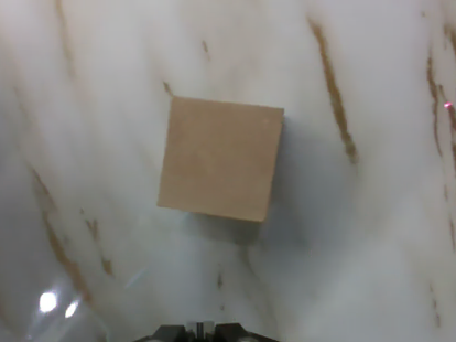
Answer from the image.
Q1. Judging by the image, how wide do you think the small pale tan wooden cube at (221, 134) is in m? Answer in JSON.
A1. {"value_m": 0.055}

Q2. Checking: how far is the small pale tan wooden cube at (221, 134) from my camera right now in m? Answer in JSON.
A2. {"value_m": 0.246}

